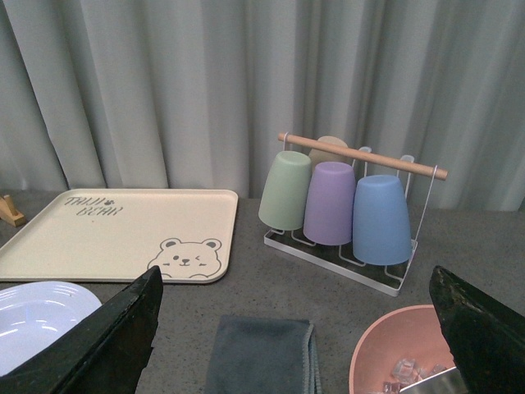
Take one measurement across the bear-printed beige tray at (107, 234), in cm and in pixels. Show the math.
Actual size ≈ 39.3 cm
Edge pixels: (15, 235), (233, 237)
Apparent size = √((233 - 15)² + (237 - 235)²) = 218 px
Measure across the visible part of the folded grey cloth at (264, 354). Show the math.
Actual size ≈ 12.2 cm
Edge pixels: (211, 354), (317, 354)
Apparent size = 317 - 211 = 106 px
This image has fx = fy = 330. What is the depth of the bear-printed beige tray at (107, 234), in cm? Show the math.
Depth = focal length × actual size / apparent size = 330 × 39.3 / 218 = 59.5 cm
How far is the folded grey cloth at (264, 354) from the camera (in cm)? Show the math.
Depth = focal length × actual size / apparent size = 330 × 12.2 / 106 = 38.0 cm
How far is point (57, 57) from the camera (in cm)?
56.8
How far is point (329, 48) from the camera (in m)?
0.589
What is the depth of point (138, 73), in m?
0.583
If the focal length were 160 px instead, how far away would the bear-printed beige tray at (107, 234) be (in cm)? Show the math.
Depth = focal length × actual size / apparent size = 160 × 39.3 / 218 = 28.8 cm
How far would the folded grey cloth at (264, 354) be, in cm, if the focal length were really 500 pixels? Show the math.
Depth = focal length × actual size / apparent size = 500 × 12.2 / 106 = 57.5 cm
